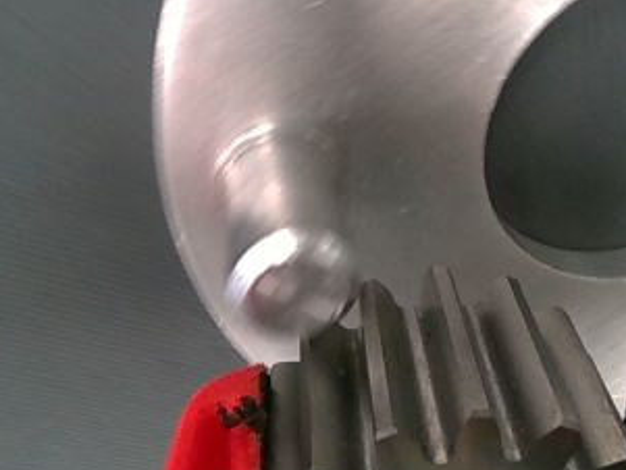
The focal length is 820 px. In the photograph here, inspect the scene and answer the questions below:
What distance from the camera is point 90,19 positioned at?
0.104 m

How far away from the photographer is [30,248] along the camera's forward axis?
123 mm

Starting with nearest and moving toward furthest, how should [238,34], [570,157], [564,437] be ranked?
[564,437] → [238,34] → [570,157]

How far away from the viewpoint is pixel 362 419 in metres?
0.081

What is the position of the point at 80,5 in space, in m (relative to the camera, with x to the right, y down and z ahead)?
(-0.029, -0.029, 0.103)

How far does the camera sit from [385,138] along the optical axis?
0.112m

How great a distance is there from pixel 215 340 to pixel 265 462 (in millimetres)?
54

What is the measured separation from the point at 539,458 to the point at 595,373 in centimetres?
1.2

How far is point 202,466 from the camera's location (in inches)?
3.24

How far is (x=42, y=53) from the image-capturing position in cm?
10.6

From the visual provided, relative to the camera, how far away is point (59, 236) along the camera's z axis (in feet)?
0.400

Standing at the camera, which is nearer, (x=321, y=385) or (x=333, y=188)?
(x=321, y=385)

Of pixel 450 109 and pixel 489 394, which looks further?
pixel 450 109

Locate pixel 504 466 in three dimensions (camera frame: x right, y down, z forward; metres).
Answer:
(0.018, 0.022, 0.077)

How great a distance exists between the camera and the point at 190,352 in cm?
13.7

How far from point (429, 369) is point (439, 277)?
13 mm

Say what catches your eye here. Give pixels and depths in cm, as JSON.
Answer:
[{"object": "bare peg", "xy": [281, 279], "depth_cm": 10.2}]

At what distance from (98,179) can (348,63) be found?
0.130ft
